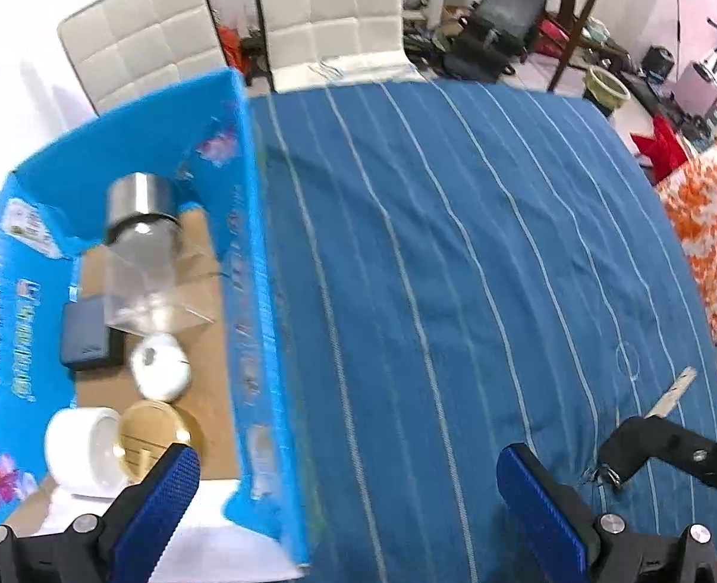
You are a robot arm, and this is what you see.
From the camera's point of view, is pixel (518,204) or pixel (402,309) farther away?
pixel (518,204)
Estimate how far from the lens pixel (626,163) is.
roughly 37.5 centimeters
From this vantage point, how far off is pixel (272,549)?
roughly 14.8 centimeters
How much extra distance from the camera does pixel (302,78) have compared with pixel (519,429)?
roughly 61.9 centimeters
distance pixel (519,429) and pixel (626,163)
roughly 39.3 centimeters
